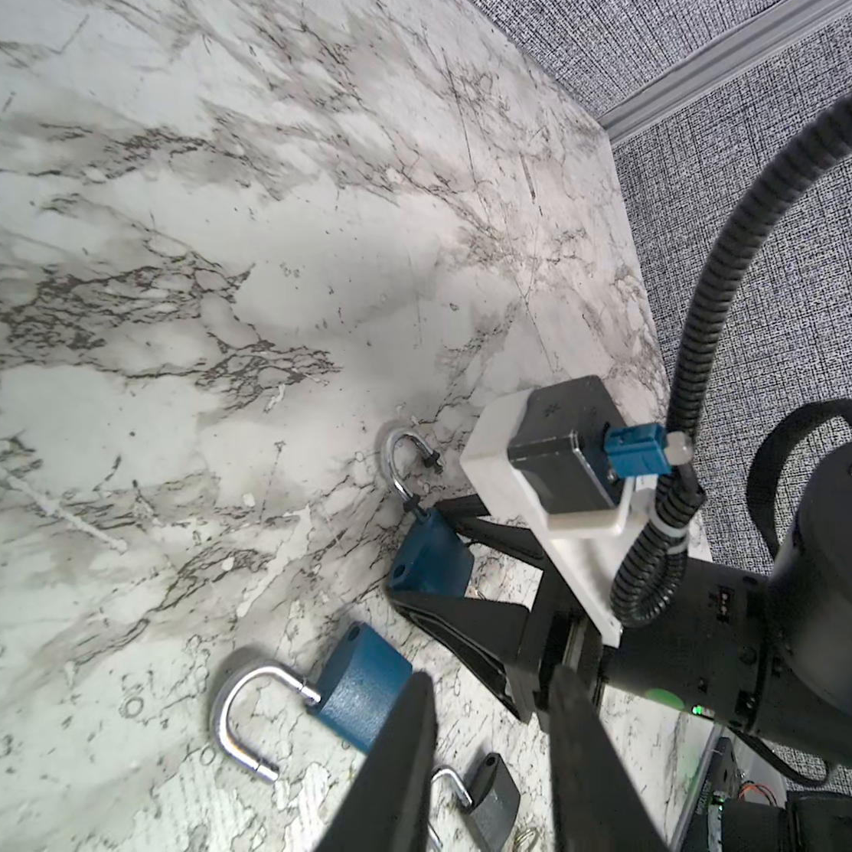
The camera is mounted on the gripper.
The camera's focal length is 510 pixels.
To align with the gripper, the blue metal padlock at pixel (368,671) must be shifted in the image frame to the right.
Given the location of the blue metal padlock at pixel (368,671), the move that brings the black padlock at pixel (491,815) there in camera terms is 5 cm to the left, 9 cm up and 4 cm back.
